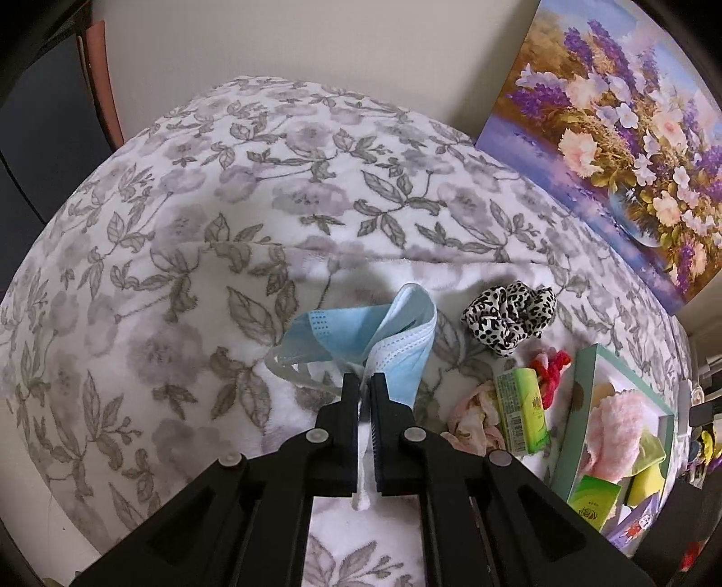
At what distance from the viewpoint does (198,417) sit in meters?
0.16

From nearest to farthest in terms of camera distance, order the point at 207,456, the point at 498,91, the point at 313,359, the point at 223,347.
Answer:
the point at 313,359
the point at 207,456
the point at 223,347
the point at 498,91

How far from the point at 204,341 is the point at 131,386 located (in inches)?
2.98

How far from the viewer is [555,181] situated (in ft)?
1.07

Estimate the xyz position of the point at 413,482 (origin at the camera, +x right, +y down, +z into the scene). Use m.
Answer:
(0.015, 0.048, 0.066)

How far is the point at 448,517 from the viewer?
4.6 centimetres

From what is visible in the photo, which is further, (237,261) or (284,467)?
(237,261)

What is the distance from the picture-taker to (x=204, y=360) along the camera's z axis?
0.572 feet

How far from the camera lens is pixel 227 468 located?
61 mm

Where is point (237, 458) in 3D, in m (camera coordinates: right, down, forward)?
(-0.034, 0.041, 0.064)

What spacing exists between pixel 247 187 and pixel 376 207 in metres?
0.13

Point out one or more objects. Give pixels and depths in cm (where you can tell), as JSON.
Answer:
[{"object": "floral grey-and-white fleece blanket", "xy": [181, 226], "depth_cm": 21.6}, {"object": "flower painting", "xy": [623, 136]}, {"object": "crumpled light-blue pleated face mask", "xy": [361, 334], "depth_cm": 13.0}]

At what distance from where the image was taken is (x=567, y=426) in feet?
0.63

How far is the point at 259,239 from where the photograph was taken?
0.731 feet

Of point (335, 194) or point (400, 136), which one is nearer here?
point (335, 194)

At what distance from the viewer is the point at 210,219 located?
8.83 inches

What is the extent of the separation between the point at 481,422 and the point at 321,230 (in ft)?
0.65

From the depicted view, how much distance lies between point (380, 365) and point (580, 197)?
0.45 meters
